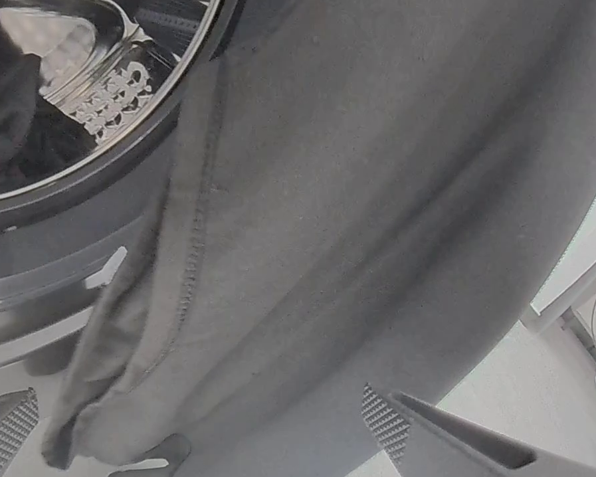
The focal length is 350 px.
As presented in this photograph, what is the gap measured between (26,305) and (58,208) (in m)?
0.07

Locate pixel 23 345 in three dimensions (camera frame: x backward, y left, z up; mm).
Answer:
(-189, 190, -83)

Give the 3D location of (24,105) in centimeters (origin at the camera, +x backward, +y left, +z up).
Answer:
(-18.0, 18.6, 9.5)

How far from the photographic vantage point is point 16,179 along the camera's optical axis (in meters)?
0.18

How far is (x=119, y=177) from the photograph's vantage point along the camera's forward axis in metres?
0.21

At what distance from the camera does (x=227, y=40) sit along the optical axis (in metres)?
0.21

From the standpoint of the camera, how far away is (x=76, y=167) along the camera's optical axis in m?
0.21

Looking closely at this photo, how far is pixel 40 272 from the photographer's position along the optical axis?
0.16m

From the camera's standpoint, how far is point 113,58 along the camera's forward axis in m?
0.38

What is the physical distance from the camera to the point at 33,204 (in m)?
0.18

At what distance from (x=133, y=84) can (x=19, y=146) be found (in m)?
0.25

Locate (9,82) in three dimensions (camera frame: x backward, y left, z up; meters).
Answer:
(-0.171, 0.197, 0.113)

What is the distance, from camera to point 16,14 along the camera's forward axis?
0.781 ft

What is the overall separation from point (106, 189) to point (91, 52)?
0.955ft

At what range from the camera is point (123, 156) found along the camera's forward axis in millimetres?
223
